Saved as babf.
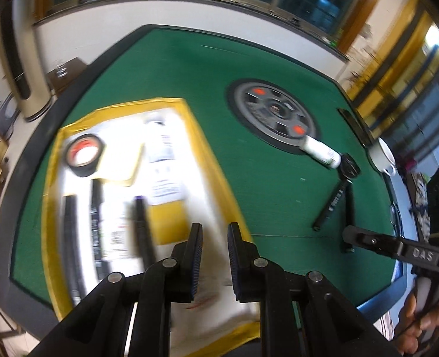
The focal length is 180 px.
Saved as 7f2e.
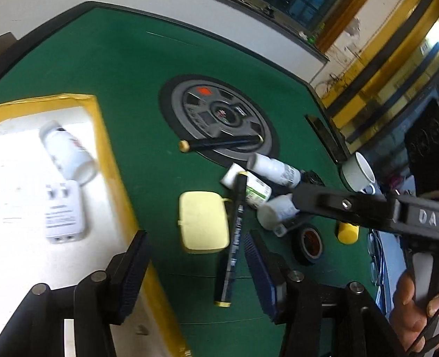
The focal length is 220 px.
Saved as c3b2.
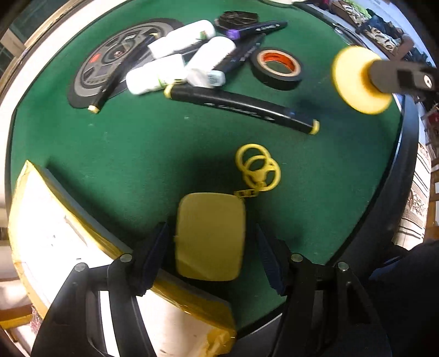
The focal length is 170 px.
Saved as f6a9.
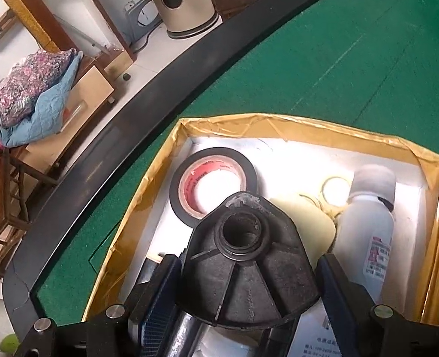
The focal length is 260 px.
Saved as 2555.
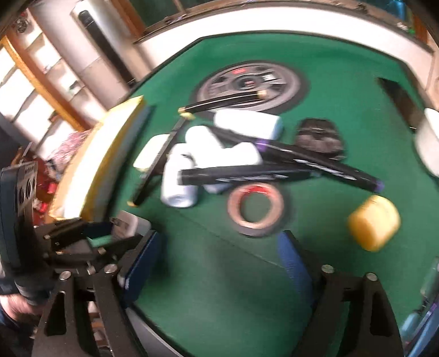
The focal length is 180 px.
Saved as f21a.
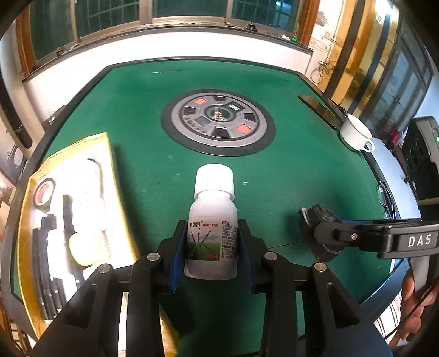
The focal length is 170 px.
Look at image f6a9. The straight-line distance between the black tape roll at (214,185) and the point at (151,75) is 147.6cm.
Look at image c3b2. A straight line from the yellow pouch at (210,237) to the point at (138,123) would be 12.8cm long.
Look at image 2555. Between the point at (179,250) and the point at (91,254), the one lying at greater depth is the point at (179,250).
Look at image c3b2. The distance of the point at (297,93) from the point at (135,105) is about 17.3cm.
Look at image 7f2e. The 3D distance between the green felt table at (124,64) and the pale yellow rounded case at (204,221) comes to 30.5cm.
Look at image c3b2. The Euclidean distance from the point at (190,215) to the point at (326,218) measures 11.7cm.
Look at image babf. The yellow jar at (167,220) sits 16.4cm from the camera.
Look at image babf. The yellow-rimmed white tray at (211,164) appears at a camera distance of 18.2cm.
